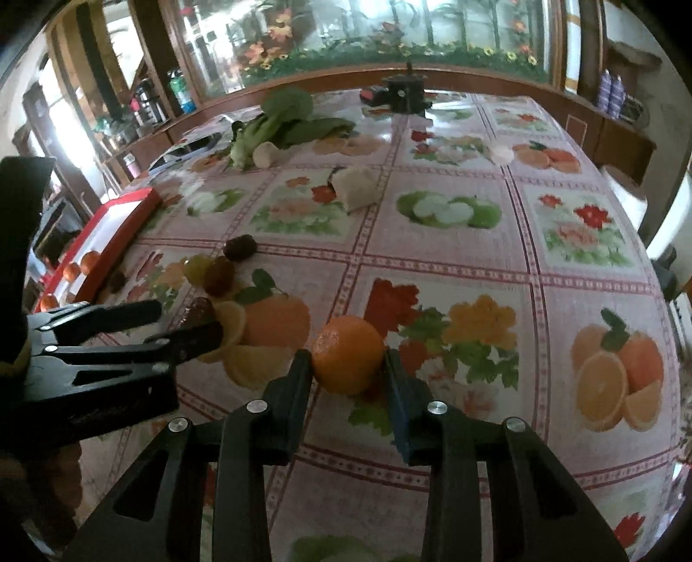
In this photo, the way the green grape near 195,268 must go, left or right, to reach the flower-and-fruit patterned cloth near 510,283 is right.
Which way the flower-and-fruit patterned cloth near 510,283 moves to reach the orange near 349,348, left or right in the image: left.
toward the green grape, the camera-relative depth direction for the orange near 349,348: farther
